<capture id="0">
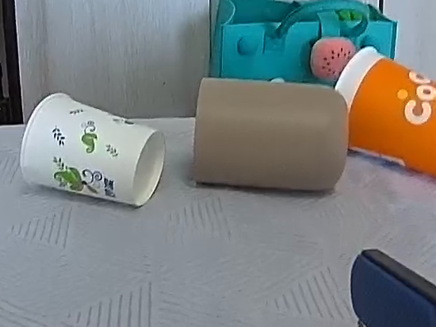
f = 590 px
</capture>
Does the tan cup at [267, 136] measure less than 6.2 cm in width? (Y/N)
N.
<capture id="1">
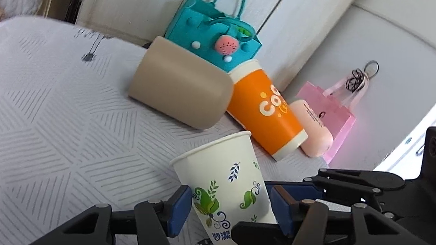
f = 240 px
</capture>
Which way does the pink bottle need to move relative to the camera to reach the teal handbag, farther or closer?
Farther.
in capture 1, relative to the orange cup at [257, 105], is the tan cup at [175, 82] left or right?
Left.
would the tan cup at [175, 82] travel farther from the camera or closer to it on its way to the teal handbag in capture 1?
Farther.
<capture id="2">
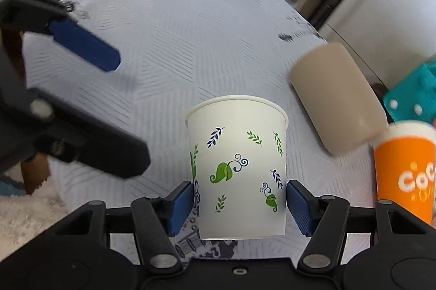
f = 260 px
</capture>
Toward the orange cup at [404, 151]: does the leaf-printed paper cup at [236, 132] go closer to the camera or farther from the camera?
Farther.
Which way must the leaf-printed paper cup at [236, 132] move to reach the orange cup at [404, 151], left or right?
Right.
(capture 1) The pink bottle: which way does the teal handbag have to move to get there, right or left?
Right.
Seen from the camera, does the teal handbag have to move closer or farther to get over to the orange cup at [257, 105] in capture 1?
Closer.
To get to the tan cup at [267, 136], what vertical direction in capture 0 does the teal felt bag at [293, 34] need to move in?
Down.
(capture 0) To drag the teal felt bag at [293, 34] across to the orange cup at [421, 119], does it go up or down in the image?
Down.
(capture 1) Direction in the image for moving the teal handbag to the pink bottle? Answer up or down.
Down.
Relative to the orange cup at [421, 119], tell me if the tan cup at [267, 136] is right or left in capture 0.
Left.
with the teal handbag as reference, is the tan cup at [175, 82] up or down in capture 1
Down.
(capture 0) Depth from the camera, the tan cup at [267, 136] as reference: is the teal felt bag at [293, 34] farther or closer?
Farther.
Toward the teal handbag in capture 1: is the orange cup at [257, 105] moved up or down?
Up.
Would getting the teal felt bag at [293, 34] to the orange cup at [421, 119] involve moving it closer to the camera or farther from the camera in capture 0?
Closer.
